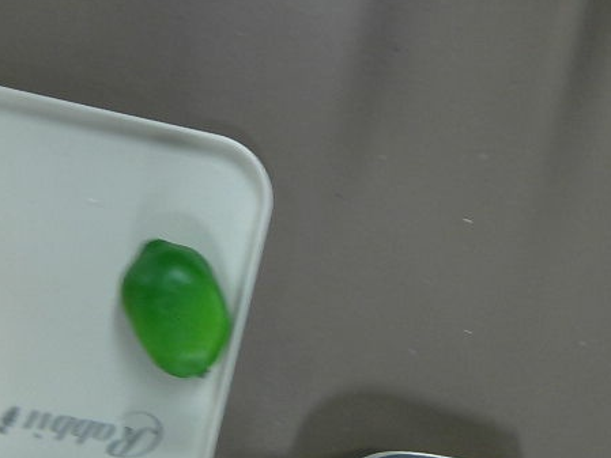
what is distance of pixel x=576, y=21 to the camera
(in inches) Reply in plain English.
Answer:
From the viewpoint of this photo, pixel x=576, y=21 is 14.2 inches away.
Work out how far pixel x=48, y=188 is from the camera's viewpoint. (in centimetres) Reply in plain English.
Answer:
Pixel x=48, y=188 lies at roughly 32.9 centimetres from the camera.
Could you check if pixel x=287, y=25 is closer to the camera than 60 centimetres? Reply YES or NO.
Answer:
YES
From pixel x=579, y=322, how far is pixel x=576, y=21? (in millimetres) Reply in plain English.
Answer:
Pixel x=576, y=21 lies at a distance from pixel x=579, y=322 of about 173 millimetres.
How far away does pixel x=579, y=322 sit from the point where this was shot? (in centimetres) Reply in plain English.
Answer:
Seen from the camera, pixel x=579, y=322 lies at a depth of 37.4 centimetres.
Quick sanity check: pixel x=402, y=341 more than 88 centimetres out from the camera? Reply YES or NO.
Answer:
NO
